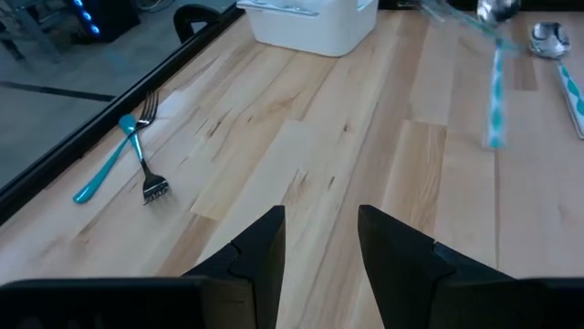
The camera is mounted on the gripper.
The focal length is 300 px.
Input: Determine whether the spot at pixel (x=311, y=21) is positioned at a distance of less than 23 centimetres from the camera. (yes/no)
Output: No
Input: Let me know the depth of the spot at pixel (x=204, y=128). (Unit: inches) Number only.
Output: 14.5
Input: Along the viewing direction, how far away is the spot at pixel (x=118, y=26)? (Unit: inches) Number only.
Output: 122.4
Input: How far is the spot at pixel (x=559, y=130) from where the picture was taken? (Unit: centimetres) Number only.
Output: 28.7
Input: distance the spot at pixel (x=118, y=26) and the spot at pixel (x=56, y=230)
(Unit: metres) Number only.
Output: 3.618
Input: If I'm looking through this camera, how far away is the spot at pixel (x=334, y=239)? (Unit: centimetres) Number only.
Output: 24.4
